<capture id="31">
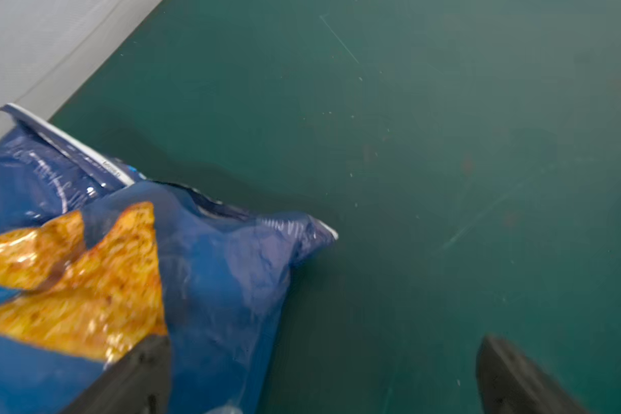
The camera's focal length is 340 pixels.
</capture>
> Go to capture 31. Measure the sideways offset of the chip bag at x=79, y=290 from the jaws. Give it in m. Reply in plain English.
For the chip bag at x=79, y=290: 0.077 m left.
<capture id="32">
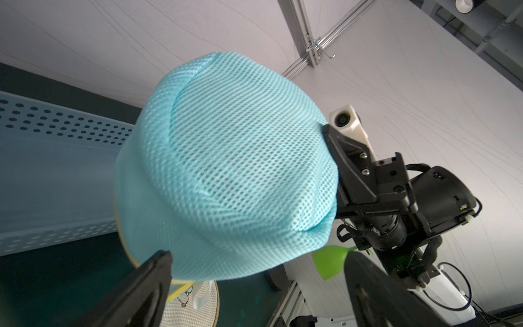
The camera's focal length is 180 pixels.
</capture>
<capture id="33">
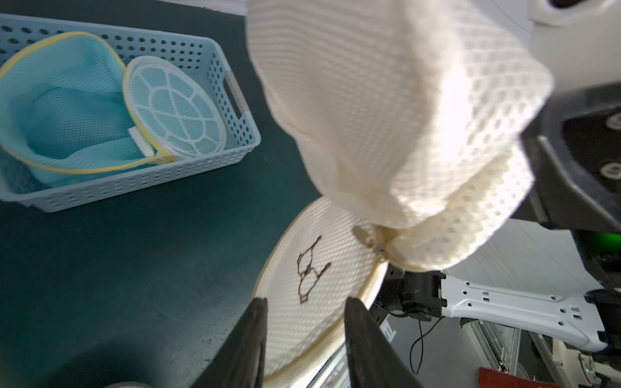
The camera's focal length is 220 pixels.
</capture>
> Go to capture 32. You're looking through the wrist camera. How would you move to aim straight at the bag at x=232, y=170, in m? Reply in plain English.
The offset is 0.015 m left and 0.035 m up.
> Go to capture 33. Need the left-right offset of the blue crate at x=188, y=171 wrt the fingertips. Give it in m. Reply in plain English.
Roughly 0.190 m left for the blue crate at x=188, y=171.
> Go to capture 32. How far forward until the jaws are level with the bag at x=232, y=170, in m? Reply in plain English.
Something like 0.029 m.
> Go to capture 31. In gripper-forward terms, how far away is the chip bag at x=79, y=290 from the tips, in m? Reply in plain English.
The chip bag at x=79, y=290 is 0.017 m ahead.
